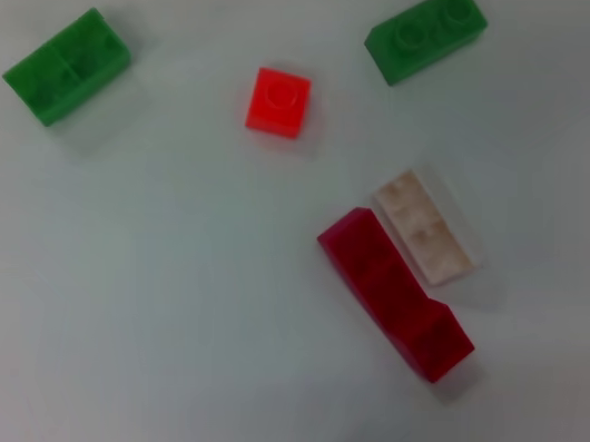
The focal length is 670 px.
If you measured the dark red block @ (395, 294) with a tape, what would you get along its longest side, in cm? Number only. 5.1
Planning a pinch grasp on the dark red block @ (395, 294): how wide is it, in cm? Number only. 1.6
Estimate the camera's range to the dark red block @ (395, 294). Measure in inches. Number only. 7.5
